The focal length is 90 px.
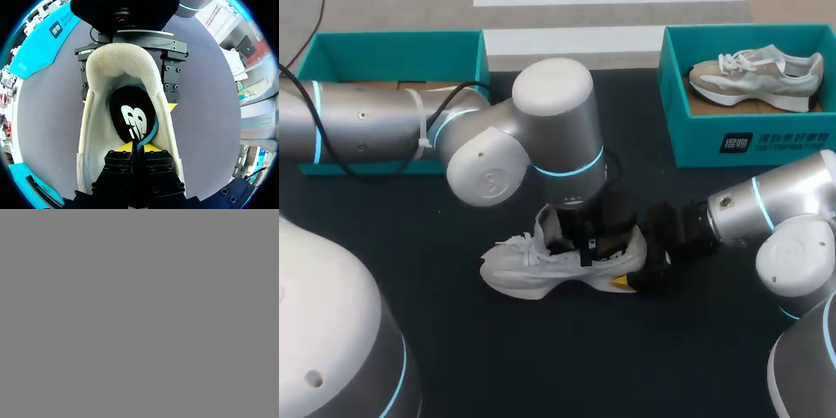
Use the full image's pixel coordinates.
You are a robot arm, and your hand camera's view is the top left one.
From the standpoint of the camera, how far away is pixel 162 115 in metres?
0.07

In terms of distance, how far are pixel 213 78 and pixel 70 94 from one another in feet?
1.17

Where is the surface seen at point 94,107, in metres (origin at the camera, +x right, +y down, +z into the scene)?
(-0.039, 0.001, 0.075)

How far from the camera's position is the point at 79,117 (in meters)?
0.15

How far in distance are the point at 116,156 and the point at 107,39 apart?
125 mm

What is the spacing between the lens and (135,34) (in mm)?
68

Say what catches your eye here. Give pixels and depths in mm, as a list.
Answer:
- black insole (131, 115): 107 mm

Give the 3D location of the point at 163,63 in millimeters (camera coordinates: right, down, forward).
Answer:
(27, -47, 91)

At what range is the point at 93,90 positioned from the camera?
0.07 m

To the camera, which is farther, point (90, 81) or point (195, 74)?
point (195, 74)

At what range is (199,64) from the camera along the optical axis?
0.611 ft

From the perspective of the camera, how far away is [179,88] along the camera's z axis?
16.9 cm

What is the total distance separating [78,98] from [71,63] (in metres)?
0.11

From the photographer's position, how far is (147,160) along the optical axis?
0.07 meters

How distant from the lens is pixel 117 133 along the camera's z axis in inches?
4.59

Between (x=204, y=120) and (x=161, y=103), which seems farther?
(x=204, y=120)

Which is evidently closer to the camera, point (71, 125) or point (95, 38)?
point (71, 125)

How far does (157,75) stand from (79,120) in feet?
0.52
